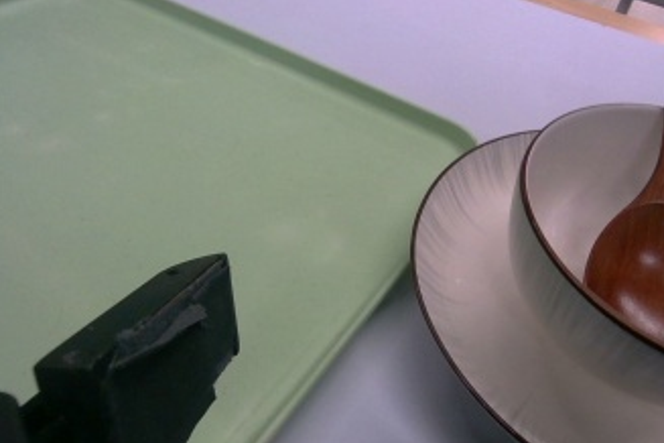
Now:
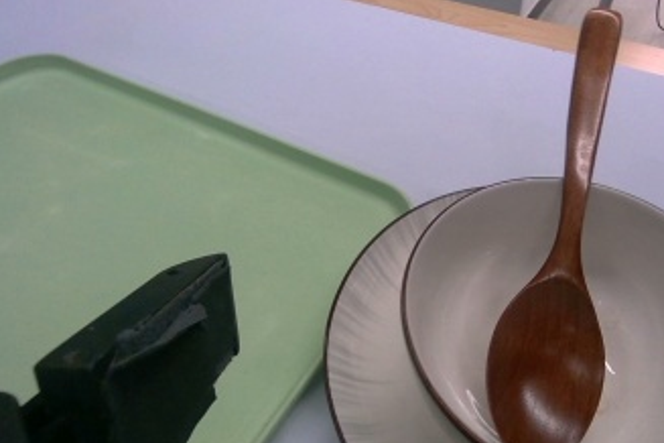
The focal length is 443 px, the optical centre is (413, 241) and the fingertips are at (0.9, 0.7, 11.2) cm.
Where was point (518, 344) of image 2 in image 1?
[614, 267]
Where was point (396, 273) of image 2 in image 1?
[469, 202]
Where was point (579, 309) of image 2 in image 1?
out of view
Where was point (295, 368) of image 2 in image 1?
[367, 285]
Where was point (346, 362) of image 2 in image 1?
[430, 277]
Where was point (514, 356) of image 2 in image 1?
[609, 278]
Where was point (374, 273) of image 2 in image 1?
[450, 197]
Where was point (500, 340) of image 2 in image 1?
[596, 260]
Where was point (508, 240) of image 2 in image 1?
[600, 168]
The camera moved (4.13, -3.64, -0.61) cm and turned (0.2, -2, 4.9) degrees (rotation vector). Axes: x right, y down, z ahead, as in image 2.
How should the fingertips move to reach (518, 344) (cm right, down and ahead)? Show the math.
In image 1: (614, 267)
Lens distortion: small
Without the rotation = (614, 267) rotated by (-0.2, 2, -4.9) degrees = (635, 251)
Shift in x = 635 - 518 = 117 px
Pixels from centre = 635 - 413 = 222 px
Depth = (focal length · move right - pixels from centre · move ahead) / shift = (443 · 4.13 - 222 · (-0.61)) / 117 = (1829.59 - (-135.42)) / 117 = 1965.01 / 117 = 16.8 cm
Right of the camera = (x - centre x) · depth / focal length = (518 - 413) · 16.8 / 443 = 4.0 cm
Down from the camera = (y - centre y) · depth / focal length = (344 - 241) · 16.8 / 443 = 3.9 cm
From the fingertips = (right, down, depth) - fingertips = (4.0, 3.9, 16.8) - (0.9, 0.7, 11.2) = (3.1, 3.2, 5.6) cm
Is that point where the fingertips would close? no
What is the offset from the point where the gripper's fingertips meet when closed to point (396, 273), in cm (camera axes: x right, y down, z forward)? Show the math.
In image 1: (469, 202)
Lens distortion: small
Without the rotation = (469, 202) rotated by (-0.2, 2, -4.9) degrees = (481, 198)
Shift in x = 481 - 396 = 85 px
Pixels from centre = 481 - 413 = 68 px
Depth = (focal length · move right - pixels from centre · move ahead) / shift = (443 · 4.13 - 68 · (-0.61)) / 85 = (1829.59 - (-41.48)) / 85 = 1871.07 / 85 = 22.0 cm
Right of the camera = (x - centre x) · depth / focal length = (396 - 413) · 22.0 / 443 = -0.8 cm
Down from the camera = (y - centre y) · depth / focal length = (273 - 241) · 22.0 / 443 = 1.6 cm
From the fingertips = (right, down, depth) - fingertips = (-0.8, 1.6, 22.0) - (0.9, 0.7, 11.2) = (-1.7, 0.9, 10.8) cm
Is that point where the fingertips would close? no
